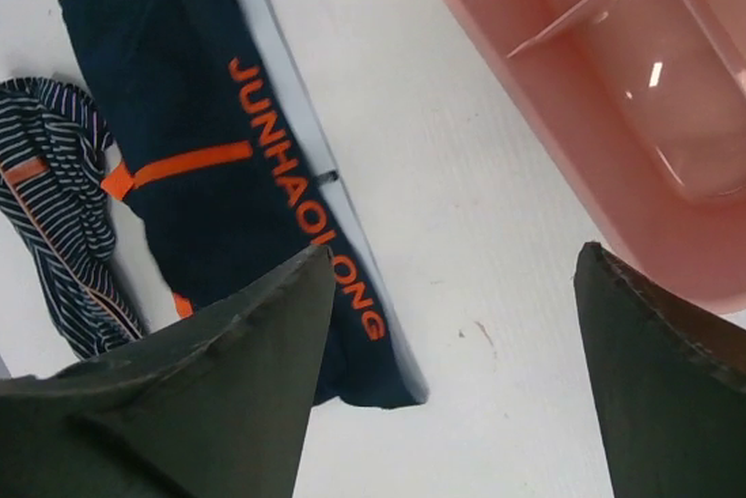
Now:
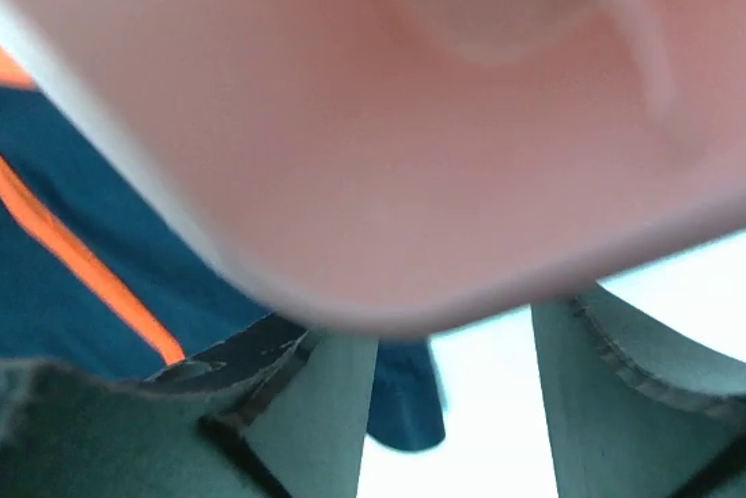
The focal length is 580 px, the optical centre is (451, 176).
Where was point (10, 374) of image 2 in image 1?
on the gripper
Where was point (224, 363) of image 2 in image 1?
on the gripper
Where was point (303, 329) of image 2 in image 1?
on the gripper
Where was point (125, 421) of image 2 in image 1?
on the gripper
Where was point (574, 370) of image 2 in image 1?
on the gripper
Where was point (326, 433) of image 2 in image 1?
on the gripper
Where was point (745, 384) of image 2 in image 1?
on the gripper
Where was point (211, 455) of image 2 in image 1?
on the gripper
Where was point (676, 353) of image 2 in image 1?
on the gripper
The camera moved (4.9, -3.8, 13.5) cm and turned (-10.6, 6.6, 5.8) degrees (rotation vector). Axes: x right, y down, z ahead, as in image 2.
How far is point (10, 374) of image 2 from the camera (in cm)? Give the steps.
Match in image 1: it moves with the camera, so can't triangulate
Estimated depth ≈ 3.2 cm
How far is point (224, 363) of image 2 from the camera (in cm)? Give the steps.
Match in image 1: it moves with the camera, so can't triangulate
Estimated depth ≈ 7.4 cm
